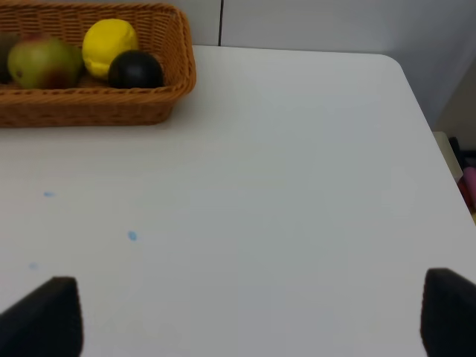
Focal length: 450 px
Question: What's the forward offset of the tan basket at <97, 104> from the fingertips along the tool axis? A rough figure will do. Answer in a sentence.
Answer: Along the gripper's pointing direction, the tan basket at <97, 104> lies ahead of the fingertips by 0.38 m.

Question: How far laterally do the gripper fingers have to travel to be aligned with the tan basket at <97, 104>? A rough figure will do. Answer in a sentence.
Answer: I need to move sideways to line up with the tan basket at <97, 104>, and the move is 0.15 m to the left.

